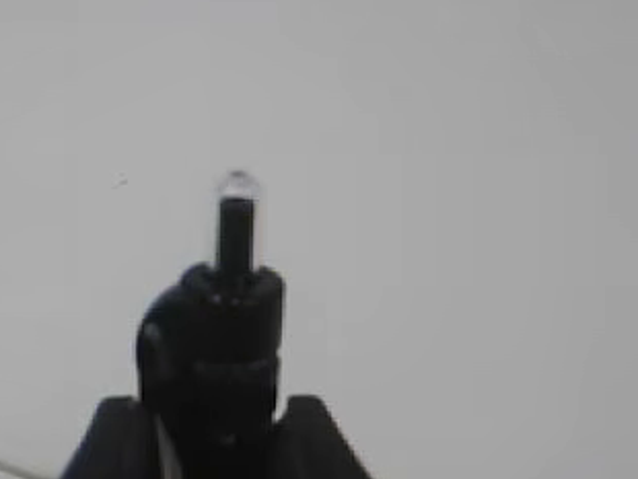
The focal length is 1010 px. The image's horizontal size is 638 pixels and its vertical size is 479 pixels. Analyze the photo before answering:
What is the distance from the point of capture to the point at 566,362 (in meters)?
0.452

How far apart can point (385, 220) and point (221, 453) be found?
1.349ft

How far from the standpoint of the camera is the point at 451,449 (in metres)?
0.406

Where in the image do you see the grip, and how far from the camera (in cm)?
(215, 356), 10.5 cm

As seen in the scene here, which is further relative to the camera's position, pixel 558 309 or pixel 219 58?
pixel 219 58

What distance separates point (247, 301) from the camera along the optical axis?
4.08 inches

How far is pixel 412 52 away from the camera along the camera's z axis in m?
0.657

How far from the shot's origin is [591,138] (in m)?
0.597

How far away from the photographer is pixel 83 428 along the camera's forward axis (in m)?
0.393

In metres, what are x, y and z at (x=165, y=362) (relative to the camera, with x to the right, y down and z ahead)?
(-0.016, 0.013, 0.106)

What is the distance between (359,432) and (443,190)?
178 millimetres

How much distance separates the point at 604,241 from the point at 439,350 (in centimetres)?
12.6

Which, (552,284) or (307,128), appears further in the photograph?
(307,128)

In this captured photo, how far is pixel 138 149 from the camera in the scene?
54.3 cm

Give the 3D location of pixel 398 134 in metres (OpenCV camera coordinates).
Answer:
(0.045, -0.060, 0.580)

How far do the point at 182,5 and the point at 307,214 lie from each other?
0.782ft

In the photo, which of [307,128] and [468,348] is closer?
[468,348]

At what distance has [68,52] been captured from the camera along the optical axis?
0.614 m
